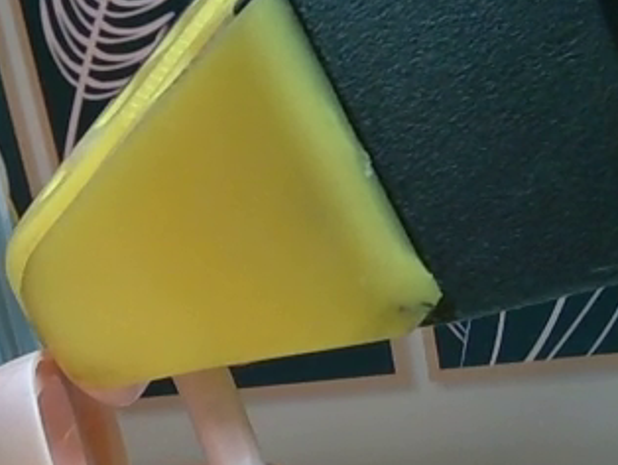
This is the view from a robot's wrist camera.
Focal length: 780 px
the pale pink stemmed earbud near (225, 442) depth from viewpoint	0.074 m.
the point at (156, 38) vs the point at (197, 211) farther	The point at (156, 38).
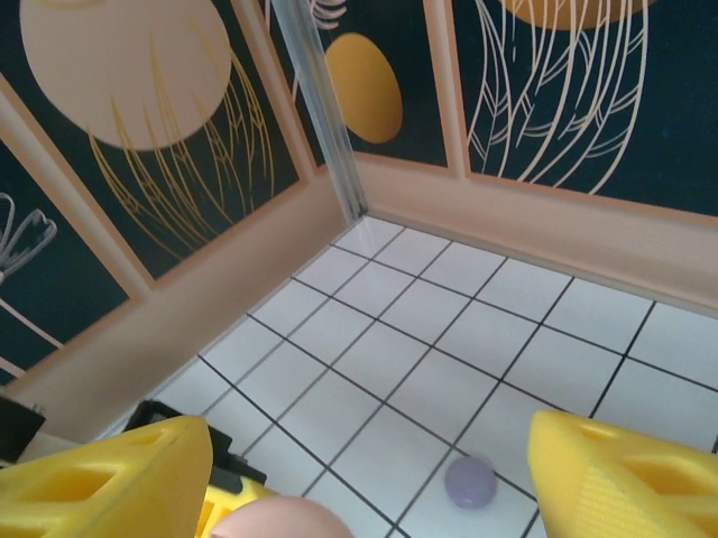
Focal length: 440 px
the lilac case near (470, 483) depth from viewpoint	0.425 m.
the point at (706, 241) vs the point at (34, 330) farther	The point at (34, 330).
